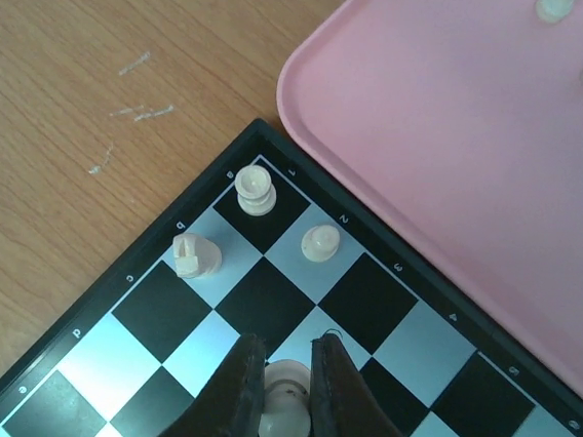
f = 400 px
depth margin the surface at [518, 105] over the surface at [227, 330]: 3.2 centimeters
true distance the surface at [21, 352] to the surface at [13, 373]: 2.0 centimeters
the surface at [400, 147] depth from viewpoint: 20.1 centimeters
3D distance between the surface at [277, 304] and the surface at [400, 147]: 9.8 centimeters
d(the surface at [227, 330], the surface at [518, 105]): 18.1 centimeters
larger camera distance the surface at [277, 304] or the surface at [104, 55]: the surface at [104, 55]
